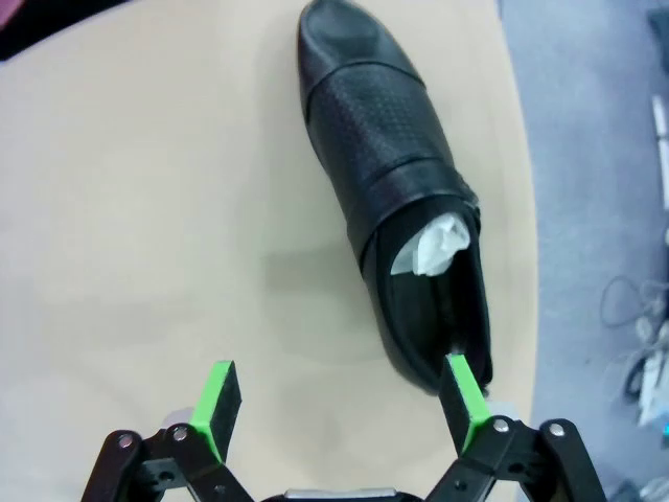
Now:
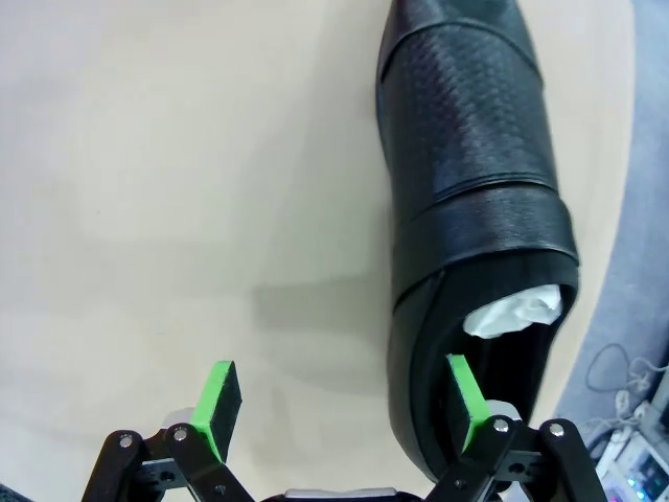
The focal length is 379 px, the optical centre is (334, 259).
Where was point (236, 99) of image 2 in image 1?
[213, 170]
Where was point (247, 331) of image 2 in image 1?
[268, 335]
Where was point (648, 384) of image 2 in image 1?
[663, 303]
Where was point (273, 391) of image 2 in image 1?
[301, 379]
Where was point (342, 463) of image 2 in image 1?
[375, 427]
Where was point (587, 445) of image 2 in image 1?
[623, 381]
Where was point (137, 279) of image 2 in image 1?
[175, 321]
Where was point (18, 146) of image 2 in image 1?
[50, 247]
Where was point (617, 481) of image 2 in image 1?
[665, 406]
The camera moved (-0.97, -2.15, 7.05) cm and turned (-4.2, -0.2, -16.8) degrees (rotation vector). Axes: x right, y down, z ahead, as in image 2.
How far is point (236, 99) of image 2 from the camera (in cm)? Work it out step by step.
In image 1: (213, 170)
Lens distortion: too large to triangulate
Estimated depth: about 18.2 cm
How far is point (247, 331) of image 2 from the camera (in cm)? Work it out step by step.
In image 1: (268, 335)
Lens distortion: small
Corrected for the turn = (268, 335) rotated by (4.2, 0.2, 16.8) degrees = (255, 285)
Parallax in y = 285 - 331 = -46 px
Pixels from centre = 285 - 259 = 26 px
Depth = (focal length * move down - pixels from centre * move ahead) / parallax = (379 * (-2.15) - 26 * 7.05) / (-46) = (-814.85 - 183.3) / (-46) = -998.15 / (-46) = 21.7 cm
